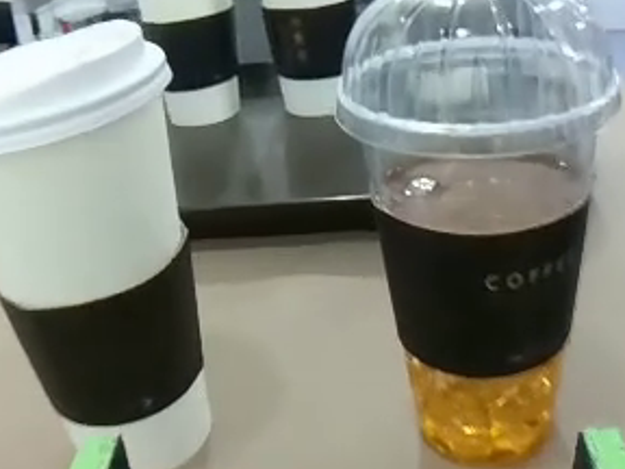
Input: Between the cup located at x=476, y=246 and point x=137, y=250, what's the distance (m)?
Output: 0.113
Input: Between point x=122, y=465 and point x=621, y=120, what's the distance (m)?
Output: 0.536
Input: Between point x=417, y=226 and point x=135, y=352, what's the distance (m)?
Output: 0.113
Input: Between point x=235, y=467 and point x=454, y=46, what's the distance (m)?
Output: 0.188
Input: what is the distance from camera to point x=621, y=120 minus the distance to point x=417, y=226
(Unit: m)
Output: 0.332
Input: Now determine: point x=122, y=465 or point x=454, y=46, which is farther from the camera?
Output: point x=454, y=46
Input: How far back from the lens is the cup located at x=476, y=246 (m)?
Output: 0.235
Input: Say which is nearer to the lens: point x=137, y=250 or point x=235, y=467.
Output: point x=137, y=250
